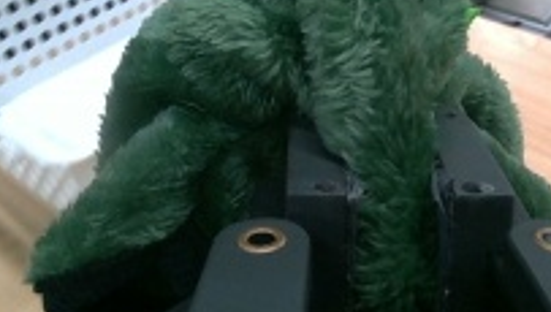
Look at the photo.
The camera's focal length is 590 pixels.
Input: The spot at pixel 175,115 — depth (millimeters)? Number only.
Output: 97
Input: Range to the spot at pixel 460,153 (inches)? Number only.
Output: 3.4
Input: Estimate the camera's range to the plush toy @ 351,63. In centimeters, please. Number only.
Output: 8.5
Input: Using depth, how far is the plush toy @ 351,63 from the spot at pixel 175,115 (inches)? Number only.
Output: 1.2
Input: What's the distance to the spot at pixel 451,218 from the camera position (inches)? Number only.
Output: 3.0
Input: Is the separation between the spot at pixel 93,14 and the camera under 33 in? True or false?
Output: True
